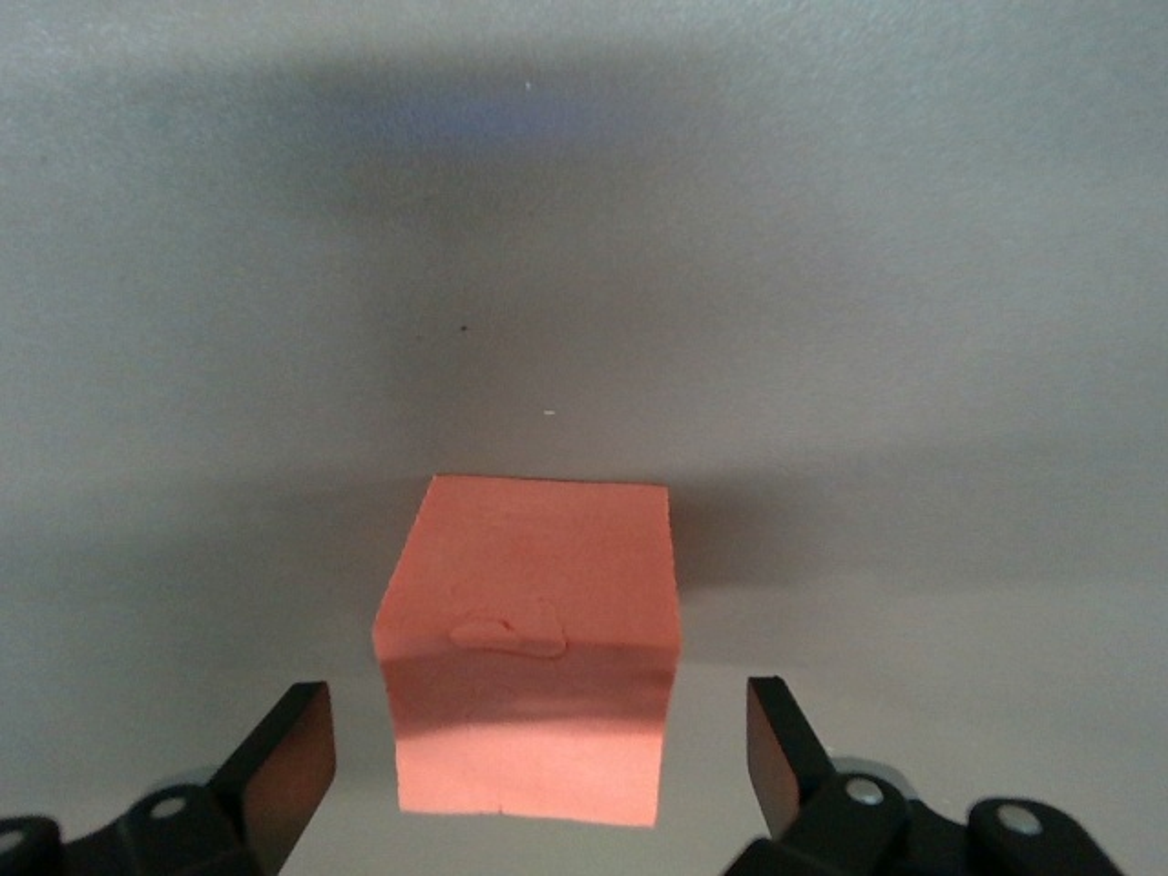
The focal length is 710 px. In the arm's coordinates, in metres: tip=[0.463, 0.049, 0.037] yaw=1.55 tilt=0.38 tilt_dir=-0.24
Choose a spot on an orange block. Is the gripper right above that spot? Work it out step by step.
Orange block: at (531, 639)
Where the gripper would land: (542, 697)
Offset right in the picture ≈ 0.000 m
Offset up in the picture ≈ 0.028 m
Picture right, in the arm's axes = (cos(yaw), sin(yaw)) = (cos(1.55), sin(1.55)) = (0.021, 1.000)
Picture up, in the arm's axes = (-sin(yaw), cos(yaw)) = (-1.000, 0.021)
Move = offset right × picture right + offset up × picture up = 0.000 × (0.021, 1.000) + 0.028 × (-1.000, 0.021) = (-0.028, 0.001) m
New position = tip + move = (0.463, 0.049) + (-0.028, 0.001) = (0.435, 0.050) m
Distance to move = √((-0.028)² + 0.001²) = 0.028 m
Lined up (within 0.02 m)? 0.028 ≥ 0.02, so no
